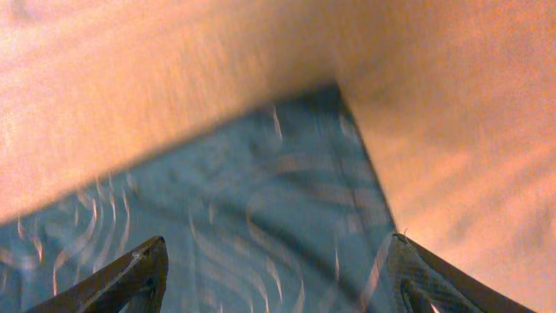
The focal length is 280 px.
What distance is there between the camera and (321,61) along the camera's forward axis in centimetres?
16.6

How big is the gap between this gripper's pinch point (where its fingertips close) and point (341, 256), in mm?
91

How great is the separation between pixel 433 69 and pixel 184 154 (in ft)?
0.519

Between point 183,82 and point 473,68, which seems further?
point 183,82

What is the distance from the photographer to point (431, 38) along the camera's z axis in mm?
153

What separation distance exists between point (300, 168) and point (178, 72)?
0.101m

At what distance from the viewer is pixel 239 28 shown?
6.87 inches

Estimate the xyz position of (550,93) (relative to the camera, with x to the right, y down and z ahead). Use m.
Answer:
(0.141, -0.032, 0.144)

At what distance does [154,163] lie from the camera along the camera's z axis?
0.193m

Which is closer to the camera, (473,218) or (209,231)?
(473,218)

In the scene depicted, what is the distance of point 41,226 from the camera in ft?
0.712

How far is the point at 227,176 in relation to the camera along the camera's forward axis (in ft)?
0.600

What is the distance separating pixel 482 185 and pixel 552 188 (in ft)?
0.106

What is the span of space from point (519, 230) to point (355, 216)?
85 millimetres

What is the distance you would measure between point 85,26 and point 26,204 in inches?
5.70

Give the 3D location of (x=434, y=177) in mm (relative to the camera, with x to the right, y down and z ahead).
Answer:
(90, 13, 158)

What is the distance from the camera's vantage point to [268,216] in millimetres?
179

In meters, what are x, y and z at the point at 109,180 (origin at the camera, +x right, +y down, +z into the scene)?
(-0.119, 0.018, 0.202)

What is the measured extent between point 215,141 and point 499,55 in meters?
0.166

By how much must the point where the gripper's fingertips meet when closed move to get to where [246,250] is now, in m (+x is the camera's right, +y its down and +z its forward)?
(-0.019, 0.027, 0.089)

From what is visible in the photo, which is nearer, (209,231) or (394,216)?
(394,216)

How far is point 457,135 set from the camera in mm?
154

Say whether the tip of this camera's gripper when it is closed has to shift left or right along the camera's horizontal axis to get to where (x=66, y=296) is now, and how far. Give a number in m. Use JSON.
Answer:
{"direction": "left", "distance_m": 0.044}

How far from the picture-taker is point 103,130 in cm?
20.0

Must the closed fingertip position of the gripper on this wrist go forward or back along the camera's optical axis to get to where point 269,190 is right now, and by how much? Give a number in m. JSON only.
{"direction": "forward", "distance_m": 0.083}
